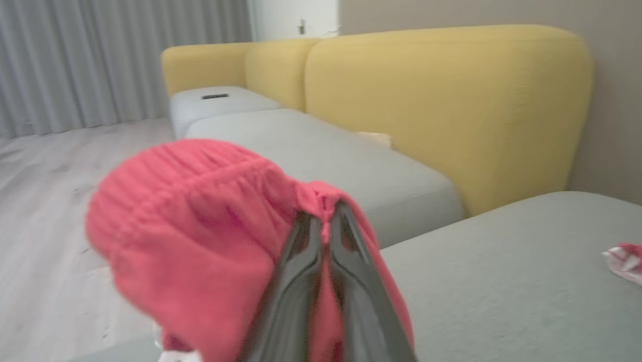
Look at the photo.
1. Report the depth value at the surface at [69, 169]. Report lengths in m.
1.982 m or so.
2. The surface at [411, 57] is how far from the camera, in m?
Approximately 0.920 m.
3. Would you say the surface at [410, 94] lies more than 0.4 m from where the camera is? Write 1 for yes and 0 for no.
1
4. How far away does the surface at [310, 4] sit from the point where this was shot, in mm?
It's 2063 mm away.
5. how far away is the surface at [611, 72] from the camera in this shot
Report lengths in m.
About 0.731 m.
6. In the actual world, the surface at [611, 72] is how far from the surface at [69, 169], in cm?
Just about 259.6 cm.
